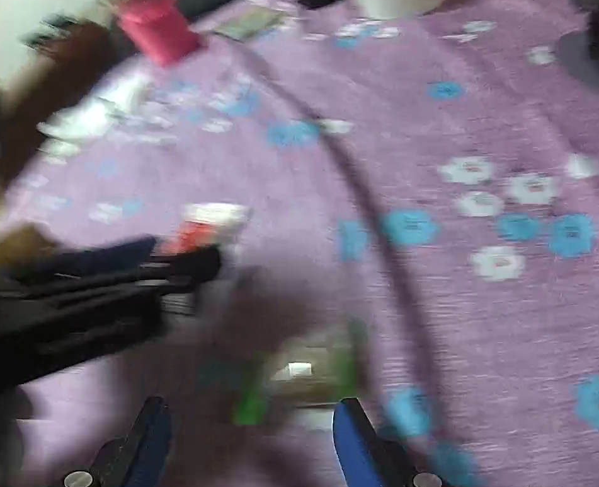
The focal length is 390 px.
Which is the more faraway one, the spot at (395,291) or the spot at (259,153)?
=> spot at (259,153)
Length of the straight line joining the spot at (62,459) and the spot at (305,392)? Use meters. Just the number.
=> 0.154
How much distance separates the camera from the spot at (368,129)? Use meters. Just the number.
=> 0.241
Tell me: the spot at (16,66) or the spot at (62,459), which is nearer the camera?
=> spot at (62,459)
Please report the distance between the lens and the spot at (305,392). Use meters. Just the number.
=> 0.148
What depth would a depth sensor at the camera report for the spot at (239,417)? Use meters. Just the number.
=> 0.151
